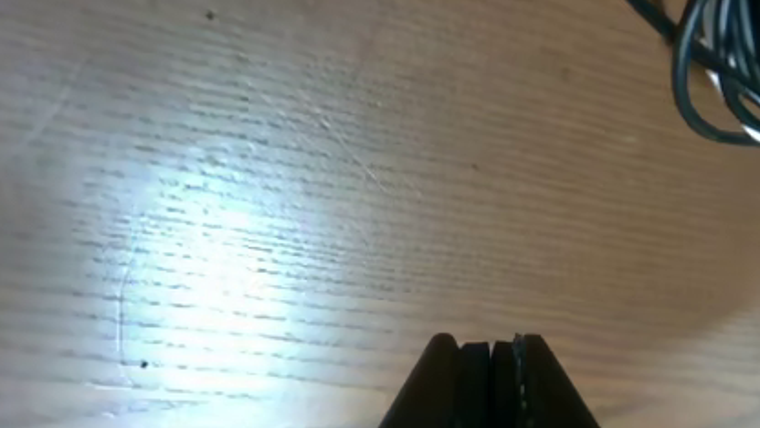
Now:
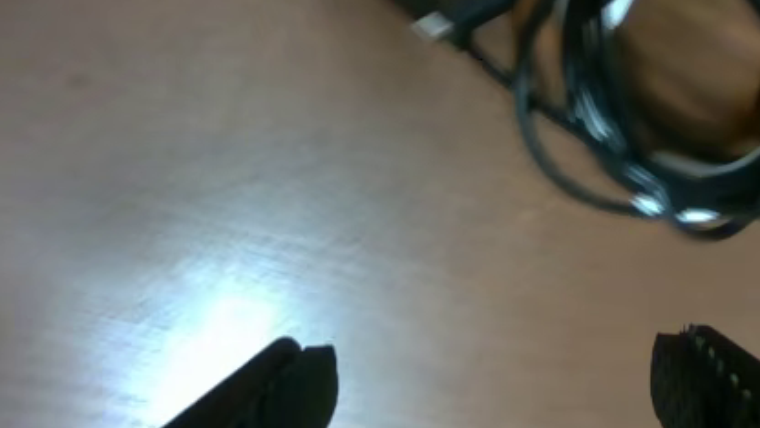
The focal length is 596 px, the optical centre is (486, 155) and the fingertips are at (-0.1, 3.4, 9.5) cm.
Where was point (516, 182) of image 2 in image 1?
[622, 109]
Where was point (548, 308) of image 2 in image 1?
[642, 221]
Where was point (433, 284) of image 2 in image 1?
[543, 203]
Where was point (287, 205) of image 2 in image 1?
[411, 136]
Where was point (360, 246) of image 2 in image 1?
[476, 171]
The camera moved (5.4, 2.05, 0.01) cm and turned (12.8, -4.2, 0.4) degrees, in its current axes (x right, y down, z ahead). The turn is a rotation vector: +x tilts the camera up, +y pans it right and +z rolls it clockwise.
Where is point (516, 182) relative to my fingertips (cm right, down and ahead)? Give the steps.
In image 1: (622, 109)
Lens distortion: small
With the camera's turn undone = (622, 109) rotated by (-12.8, 4.2, -0.4) degrees = (670, 242)
Shift in x = 670 - 516 = 154 px
Pixels from centre = 670 - 486 = 184 px
Depth = (focal length · move right - pixels from centre · move ahead) / shift = (596 · 5.4 - 184 · 0.01) / 154 = (3218.4 - 1.84) / 154 = 3216.56 / 154 = 20.9 cm
Right of the camera = (x - centre x) · depth / focal length = (516 - 486) · 20.9 / 596 = 1.1 cm
Down from the camera = (y - centre y) · depth / focal length = (182 - 155) · 20.9 / 596 = 0.9 cm
Offset = (right, down, depth) - fingertips = (1.1, 0.9, 20.9) - (-0.1, 3.4, 9.5) = (1.2, -2.5, 11.4) cm
Between the fingers? no
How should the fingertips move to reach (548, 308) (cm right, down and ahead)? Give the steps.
In image 1: (642, 221)
Lens distortion: small
With the camera's turn undone = (642, 221) rotated by (-12.8, 4.2, -0.4) degrees = (700, 364)
Shift in x = 700 - 548 = 152 px
Pixels from centre = 700 - 486 = 214 px
Depth = (focal length · move right - pixels from centre · move ahead) / shift = (596 · 5.4 - 214 · 0.01) / 152 = (3218.4 - 2.14) / 152 = 3216.26 / 152 = 21.2 cm
Right of the camera = (x - centre x) · depth / focal length = (548 - 486) · 21.2 / 596 = 2.2 cm
Down from the camera = (y - centre y) · depth / focal length = (308 - 155) · 21.2 / 596 = 5.4 cm
Offset = (right, down, depth) - fingertips = (2.2, 5.4, 21.2) - (-0.1, 3.4, 9.5) = (2.3, 2.0, 11.7) cm
Between the fingers? no
